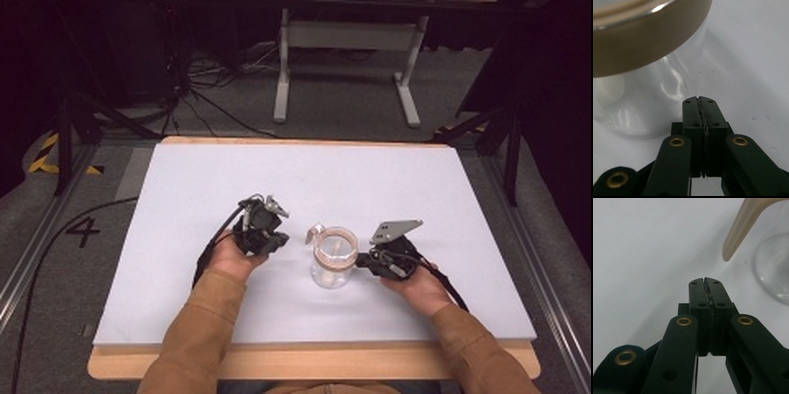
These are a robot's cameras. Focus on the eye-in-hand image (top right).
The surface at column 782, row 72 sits 0.15 m from the camera.
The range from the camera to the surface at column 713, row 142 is 0.08 m.
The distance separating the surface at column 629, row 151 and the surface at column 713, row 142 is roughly 0.07 m.
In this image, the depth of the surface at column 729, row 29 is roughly 0.17 m.
